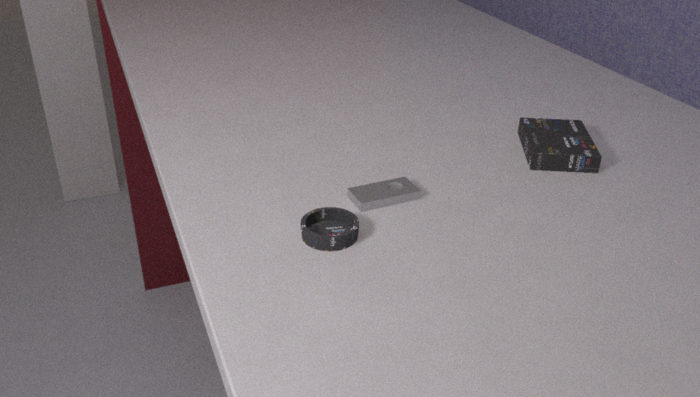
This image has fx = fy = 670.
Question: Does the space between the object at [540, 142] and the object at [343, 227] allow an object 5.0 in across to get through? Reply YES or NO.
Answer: YES

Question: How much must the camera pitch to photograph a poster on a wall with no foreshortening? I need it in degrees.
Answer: 30°

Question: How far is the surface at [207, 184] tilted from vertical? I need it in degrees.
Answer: 90°

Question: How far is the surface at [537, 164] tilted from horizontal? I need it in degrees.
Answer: 90°

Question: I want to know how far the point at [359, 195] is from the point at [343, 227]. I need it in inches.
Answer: 2.1 in

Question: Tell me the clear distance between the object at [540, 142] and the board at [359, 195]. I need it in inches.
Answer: 6.0 in

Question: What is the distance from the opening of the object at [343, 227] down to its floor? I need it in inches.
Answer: 0.5 in

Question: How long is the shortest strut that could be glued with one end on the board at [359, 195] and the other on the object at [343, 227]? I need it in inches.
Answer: 1.1 in

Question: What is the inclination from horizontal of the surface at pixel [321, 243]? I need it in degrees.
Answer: 87°

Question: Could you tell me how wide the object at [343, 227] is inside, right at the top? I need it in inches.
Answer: 1.9 in

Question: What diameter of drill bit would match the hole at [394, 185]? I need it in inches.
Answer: 0.7 in

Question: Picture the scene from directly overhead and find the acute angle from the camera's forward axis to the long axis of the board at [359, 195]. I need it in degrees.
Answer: 65°

